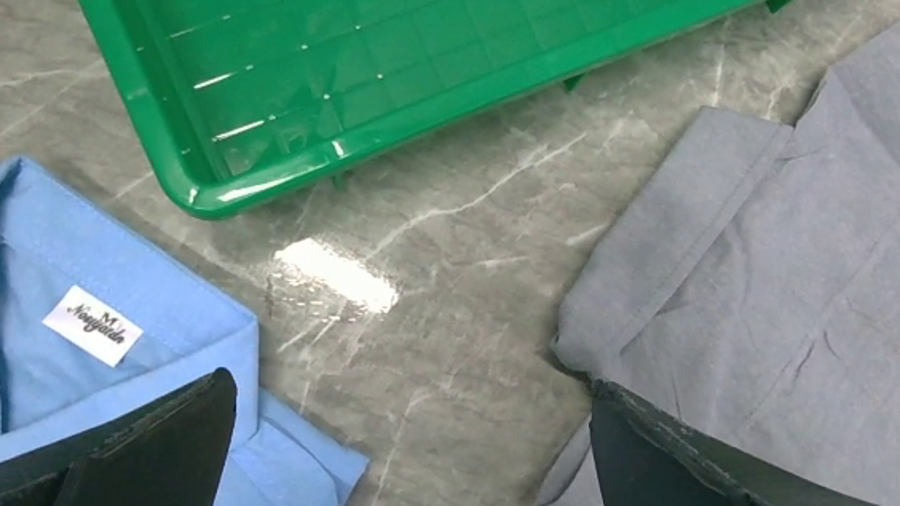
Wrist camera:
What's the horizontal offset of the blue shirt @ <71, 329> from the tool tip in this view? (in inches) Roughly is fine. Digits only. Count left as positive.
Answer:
+6
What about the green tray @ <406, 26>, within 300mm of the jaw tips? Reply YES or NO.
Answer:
YES.
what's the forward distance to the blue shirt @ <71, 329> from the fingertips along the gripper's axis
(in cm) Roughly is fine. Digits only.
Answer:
7
